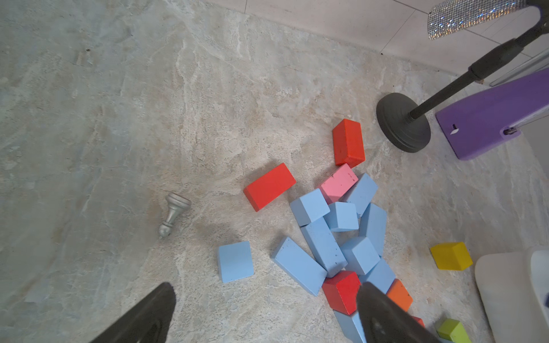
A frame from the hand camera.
Query: The lone blue cube at (235, 261) — how wide is it in reality?
Result: 3.0 cm
Query: Estimate the distance between the camera and the small silver pawn at (173, 217).
Result: 18.5 cm
Query: I'm wondering how far the small silver pawn at (173, 217) is from the lone blue cube at (235, 261).
Result: 7.2 cm
